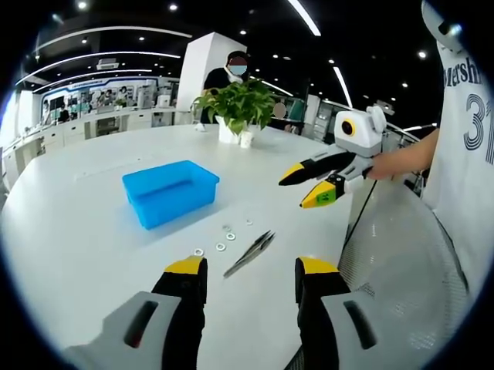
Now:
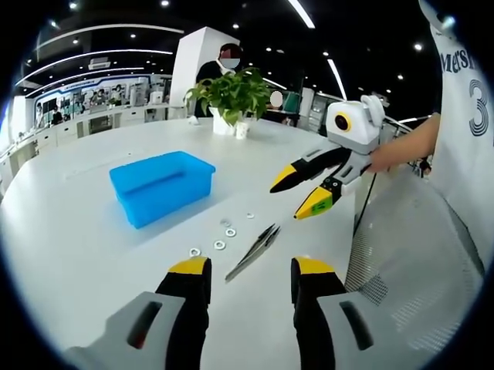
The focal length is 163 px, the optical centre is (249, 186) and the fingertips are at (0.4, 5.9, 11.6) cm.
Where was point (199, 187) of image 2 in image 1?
[204, 195]
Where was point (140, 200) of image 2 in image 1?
[150, 205]
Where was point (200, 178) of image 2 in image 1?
[205, 187]
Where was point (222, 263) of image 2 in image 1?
[221, 263]
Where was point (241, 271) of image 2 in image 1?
[239, 269]
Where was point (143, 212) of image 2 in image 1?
[153, 215]
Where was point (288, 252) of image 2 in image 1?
[281, 256]
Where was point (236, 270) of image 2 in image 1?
[234, 268]
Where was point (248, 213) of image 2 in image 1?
[247, 219]
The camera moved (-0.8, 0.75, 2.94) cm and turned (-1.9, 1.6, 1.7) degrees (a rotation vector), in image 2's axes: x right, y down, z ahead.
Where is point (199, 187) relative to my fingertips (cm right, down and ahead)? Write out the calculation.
In image 1: (204, 195)
Lens distortion: small
Without the rotation = (204, 195) rotated by (1.9, -1.6, -1.7) degrees = (199, 191)
Parallax in y = 191 - 187 = 4 px, too small to triangulate
Estimated depth: about 26.8 cm
Right of the camera: about -8.5 cm
Down from the camera: about 0.3 cm
From the fingertips = (right, down, depth) - fingertips = (-8.5, 0.3, 26.8) - (0.4, 5.9, 11.6) = (-8.9, -5.6, 15.2) cm
Between the fingers? no
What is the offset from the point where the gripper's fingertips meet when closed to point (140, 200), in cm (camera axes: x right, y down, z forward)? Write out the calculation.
In image 1: (150, 205)
Lens distortion: too large to triangulate
Estimated depth: about 17.6 cm
Right of the camera: about -14.2 cm
Down from the camera: about 1.9 cm
From the fingertips = (right, down, depth) - fingertips = (-14.2, 1.9, 17.6) - (0.4, 5.9, 11.6) = (-14.6, -4.0, 6.0) cm
Between the fingers? no
